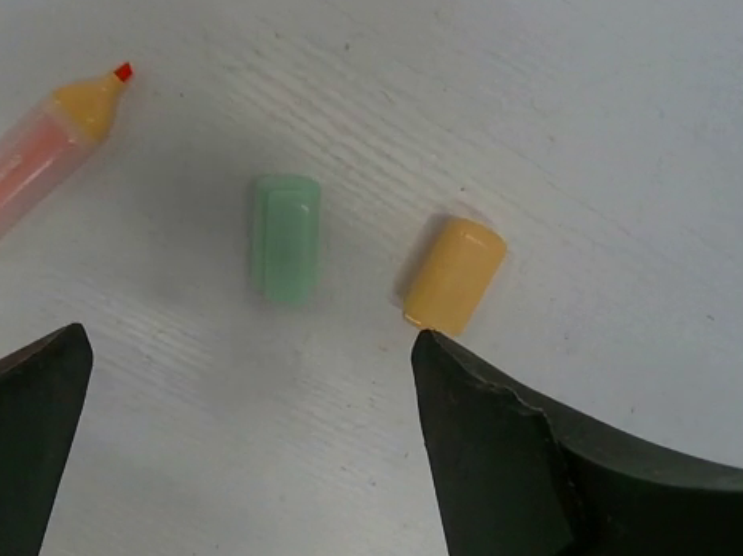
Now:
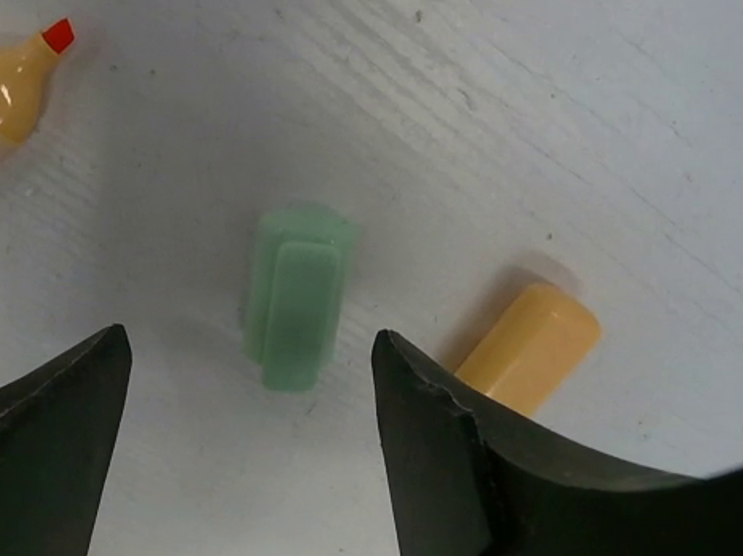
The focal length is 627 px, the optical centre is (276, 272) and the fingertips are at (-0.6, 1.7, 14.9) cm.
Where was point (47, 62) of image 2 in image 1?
[116, 88]
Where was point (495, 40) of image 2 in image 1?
[399, 58]
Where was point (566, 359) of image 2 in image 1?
[484, 272]
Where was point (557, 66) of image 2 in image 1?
[442, 70]
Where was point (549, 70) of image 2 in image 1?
[438, 74]
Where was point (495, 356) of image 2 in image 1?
[433, 276]
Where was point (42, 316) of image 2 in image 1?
[110, 266]
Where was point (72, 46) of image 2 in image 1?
[131, 79]
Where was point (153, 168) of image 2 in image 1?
[184, 157]
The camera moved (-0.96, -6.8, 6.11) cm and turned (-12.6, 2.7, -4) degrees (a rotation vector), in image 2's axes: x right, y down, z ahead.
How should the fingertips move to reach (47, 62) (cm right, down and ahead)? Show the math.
Same point in image 1: (116, 88)
Lens distortion: small
Without the rotation = (116, 88) rotated by (12.6, -2.7, 4) degrees = (86, -92)
Shift in y = -92 - 62 = -154 px
Pixels from centre = -92 - 272 = -364 px
Depth = (focal length × move down - pixels from centre × move ahead) / shift = (627 × (-6.8) - (-364) × 6.11) / (-154) = (-4263.6 - (-2224.04)) / (-154) = -2039.56 / (-154) = 13.2 cm
Right of the camera = (x - centre x) × depth / focal length = (47 - 276) × 13.2 / 627 = -4.8 cm
Down from the camera = (y - centre y) × depth / focal length = (62 - 272) × 13.2 / 627 = -4.4 cm
From the fingertips = (right, down, depth) - fingertips = (-4.8, -4.4, 13.2) - (-0.6, 1.7, 14.9) = (-4.2, -6.1, -1.7) cm
Between the fingers? no
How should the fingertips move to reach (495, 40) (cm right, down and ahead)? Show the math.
Same point in image 1: (399, 58)
Lens distortion: small
Without the rotation = (399, 58) rotated by (12.6, -2.7, 4) degrees = (401, -99)
Shift in y = -99 - 40 = -139 px
Pixels from centre = -99 - 272 = -371 px
Depth = (focal length × move down - pixels from centre × move ahead) / shift = (627 × (-6.8) - (-371) × 6.11) / (-139) = (-4263.6 - (-2266.81)) / (-139) = -1996.79 / (-139) = 14.4 cm
Right of the camera = (x - centre x) × depth / focal length = (495 - 276) × 14.4 / 627 = 5.0 cm
Down from the camera = (y - centre y) × depth / focal length = (40 - 272) × 14.4 / 627 = -5.3 cm
From the fingertips = (right, down, depth) - fingertips = (5.0, -5.3, 14.4) - (-0.6, 1.7, 14.9) = (5.6, -7.0, -0.5) cm
Between the fingers? no
